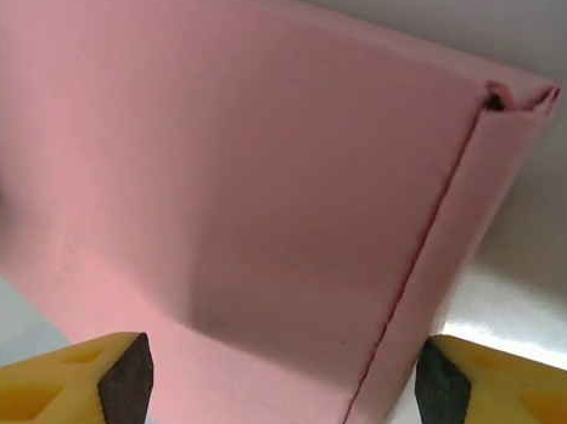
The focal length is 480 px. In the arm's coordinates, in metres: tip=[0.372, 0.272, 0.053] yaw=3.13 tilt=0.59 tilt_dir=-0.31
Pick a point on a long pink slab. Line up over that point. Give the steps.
Long pink slab: at (246, 174)
Going straight down, the gripper lands at: (295, 346)
Gap right in the picture ≈ -0.010 m
Gap up in the picture ≈ 0.035 m
Picture right, in the arm's axes = (cos(yaw), sin(yaw)) = (cos(3.13), sin(3.13)) = (-1.000, 0.012)
Picture up, in the arm's axes = (-sin(yaw), cos(yaw)) = (-0.012, -1.000)
Move = gap right × picture right + gap up × picture up = -0.010 × (-1.000, 0.012) + 0.035 × (-0.012, -1.000) = (0.010, -0.035) m
Goal = tip + move = (0.372, 0.272) + (0.010, -0.035) = (0.382, 0.237) m
Length of the move = √(0.010² + (-0.035)²) = 0.036 m
Already lined up (within 0.02 m)? 0.036 ≥ 0.02, so no
